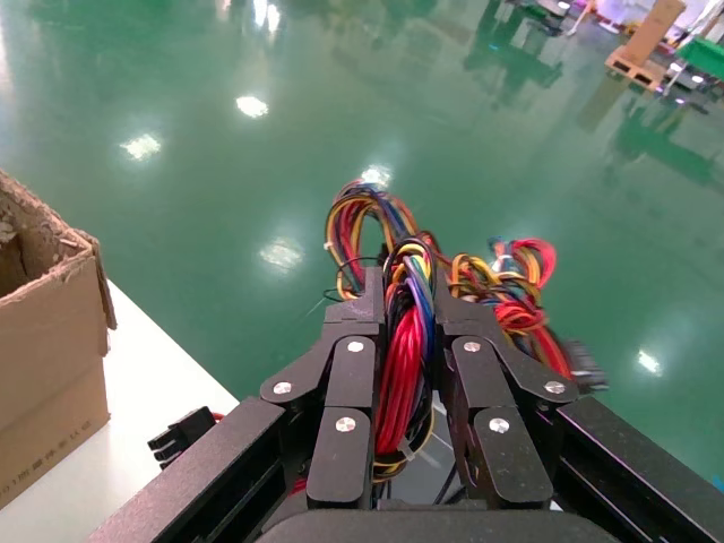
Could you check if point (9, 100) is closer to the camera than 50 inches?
no
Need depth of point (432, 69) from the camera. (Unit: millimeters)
3355
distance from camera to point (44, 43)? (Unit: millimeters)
2144
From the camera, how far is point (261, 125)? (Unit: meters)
2.251
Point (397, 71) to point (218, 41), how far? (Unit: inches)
43.7
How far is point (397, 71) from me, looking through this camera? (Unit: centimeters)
315.9
